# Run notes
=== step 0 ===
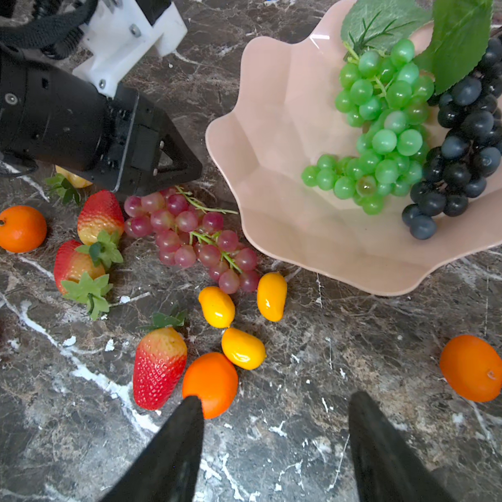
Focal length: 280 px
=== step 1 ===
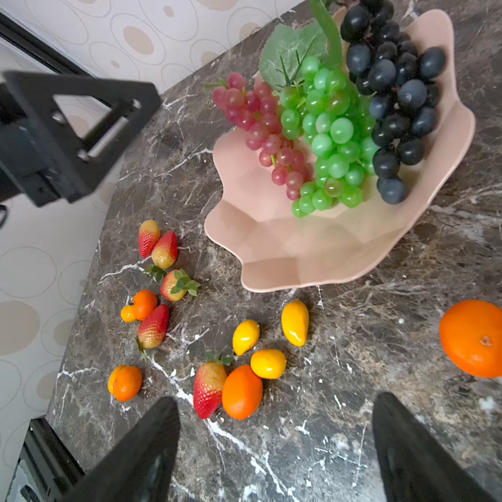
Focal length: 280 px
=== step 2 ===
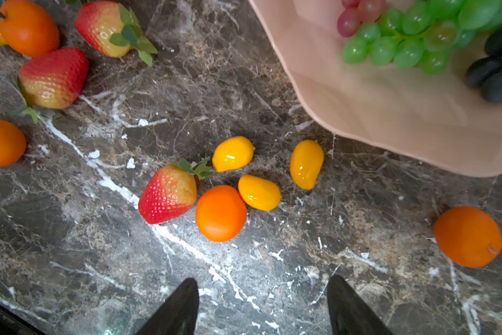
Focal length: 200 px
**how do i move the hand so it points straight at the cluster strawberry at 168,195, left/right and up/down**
2.9 in to the left and 0.0 in up in the gripper's own frame.

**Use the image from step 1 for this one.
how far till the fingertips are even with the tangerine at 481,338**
2.4 in along the approach axis.

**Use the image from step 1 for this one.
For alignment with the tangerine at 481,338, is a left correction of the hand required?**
no

